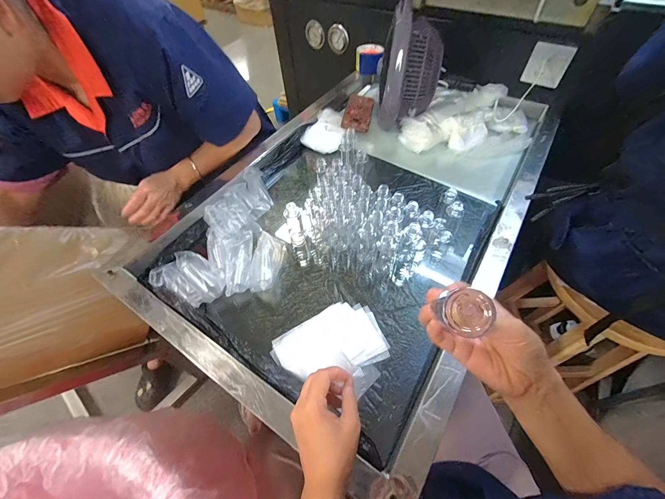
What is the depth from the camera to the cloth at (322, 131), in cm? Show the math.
Opposite edges: (335, 111), (315, 151)
Physical size across the line of sight ≈ 12.3 cm
Size in pixels = √((335 − 315)² + (151 − 111)²) = 45 px
Focal length ≈ 290 px
Depth = focal length × physical size ÷ size in pixels = 290 × 12.3 ÷ 45 = 79.3 cm
